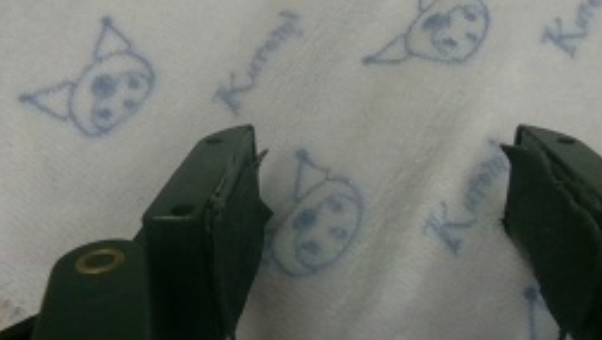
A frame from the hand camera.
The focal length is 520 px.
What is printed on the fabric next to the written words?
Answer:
Cartoon character faces with pointed ears are printed next to the words.
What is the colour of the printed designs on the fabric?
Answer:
The printed designs are blue.
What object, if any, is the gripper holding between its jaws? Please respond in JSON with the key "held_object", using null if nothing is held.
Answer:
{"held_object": null}
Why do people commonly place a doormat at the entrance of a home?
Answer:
A doormat allows people to wipe dirt and moisture from their shoes before entering.
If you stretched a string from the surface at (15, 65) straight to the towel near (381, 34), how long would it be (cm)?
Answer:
The towel near (381, 34) lies at a distance from the surface at (15, 65) of about 9.3 centimetres.
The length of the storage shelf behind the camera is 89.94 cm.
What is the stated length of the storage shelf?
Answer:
89.94 cm
